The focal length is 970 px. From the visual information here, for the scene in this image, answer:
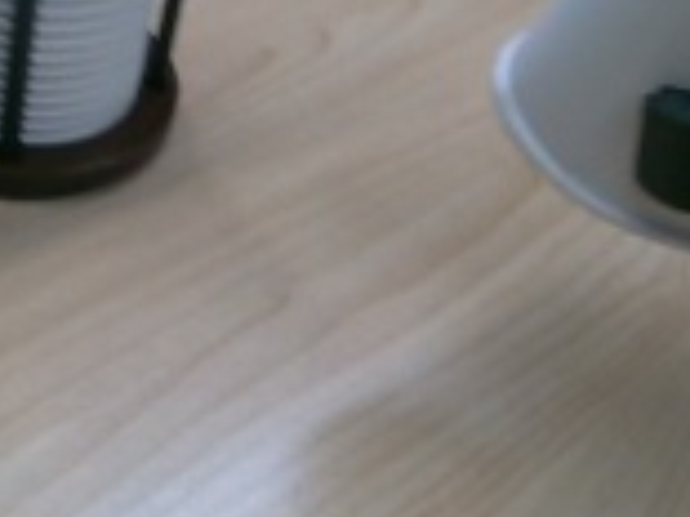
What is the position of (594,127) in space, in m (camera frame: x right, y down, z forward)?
(0.052, -0.028, 0.212)

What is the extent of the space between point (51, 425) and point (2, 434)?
0.012m

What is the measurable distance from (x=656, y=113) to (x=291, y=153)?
165 mm

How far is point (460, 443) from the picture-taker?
0.895ft

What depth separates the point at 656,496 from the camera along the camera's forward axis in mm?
280

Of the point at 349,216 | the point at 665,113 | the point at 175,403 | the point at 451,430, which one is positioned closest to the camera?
the point at 665,113

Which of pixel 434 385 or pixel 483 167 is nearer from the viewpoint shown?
pixel 434 385

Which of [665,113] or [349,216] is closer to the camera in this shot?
[665,113]

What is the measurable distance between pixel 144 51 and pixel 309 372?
0.383 feet

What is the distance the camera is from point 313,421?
262mm

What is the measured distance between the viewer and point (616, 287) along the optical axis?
0.341 m

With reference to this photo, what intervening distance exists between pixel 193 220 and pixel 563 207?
14.1 cm

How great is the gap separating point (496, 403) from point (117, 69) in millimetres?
149

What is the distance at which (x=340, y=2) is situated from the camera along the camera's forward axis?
422 mm

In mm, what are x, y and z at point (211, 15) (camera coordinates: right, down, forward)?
(-55, -99, 386)

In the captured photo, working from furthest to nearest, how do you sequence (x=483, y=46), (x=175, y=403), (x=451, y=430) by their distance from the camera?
(x=483, y=46), (x=451, y=430), (x=175, y=403)

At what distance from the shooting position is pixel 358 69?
1.275 ft

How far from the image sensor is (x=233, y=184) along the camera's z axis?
31.8 cm

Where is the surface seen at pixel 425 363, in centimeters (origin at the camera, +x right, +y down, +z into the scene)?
(2.2, 3.0, 28.9)

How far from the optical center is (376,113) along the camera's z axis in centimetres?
37.1

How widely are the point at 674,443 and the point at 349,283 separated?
0.105m

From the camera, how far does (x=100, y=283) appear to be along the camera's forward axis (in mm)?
272

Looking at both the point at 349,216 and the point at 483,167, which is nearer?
the point at 349,216
